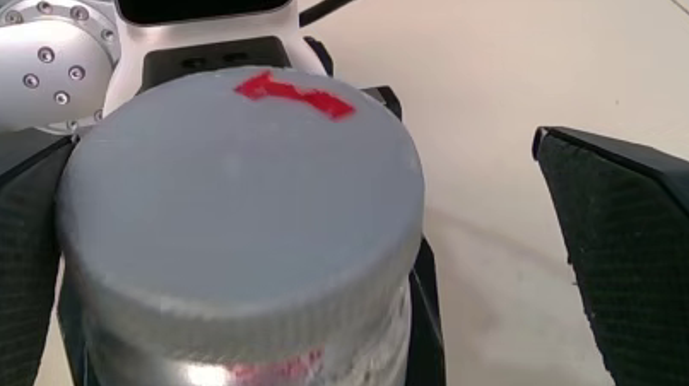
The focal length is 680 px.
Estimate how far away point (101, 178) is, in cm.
9.2
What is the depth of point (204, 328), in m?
0.07
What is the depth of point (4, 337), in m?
0.07
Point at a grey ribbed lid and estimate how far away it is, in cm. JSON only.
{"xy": [233, 228], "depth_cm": 8.2}
